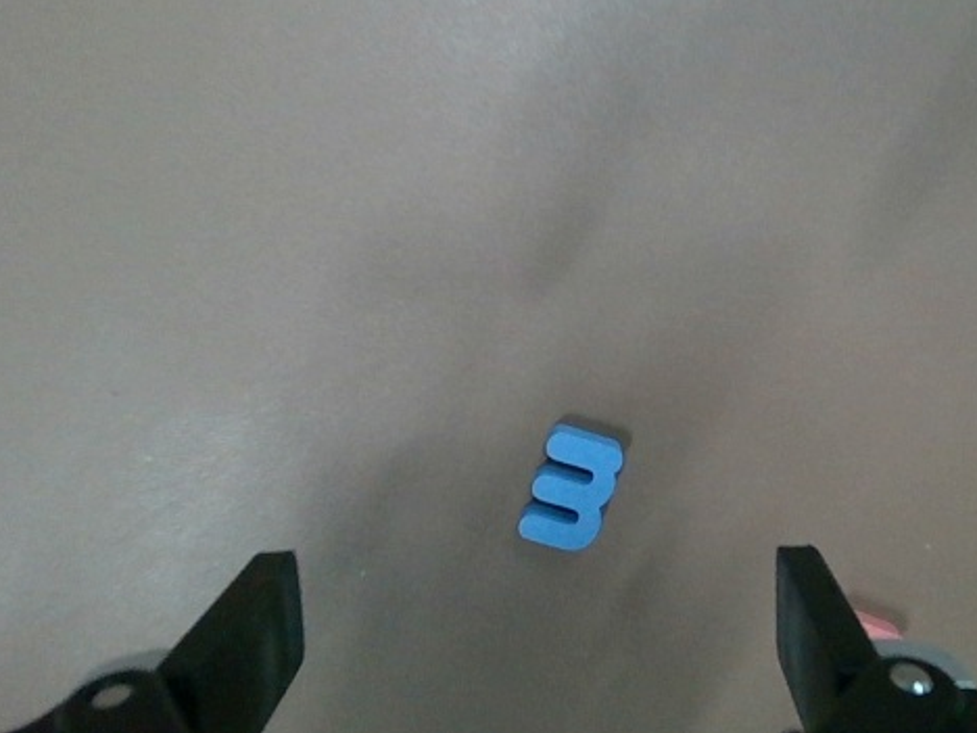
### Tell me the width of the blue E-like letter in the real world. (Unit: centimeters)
2.3 cm

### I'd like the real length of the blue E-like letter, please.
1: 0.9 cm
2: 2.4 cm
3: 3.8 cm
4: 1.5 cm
3

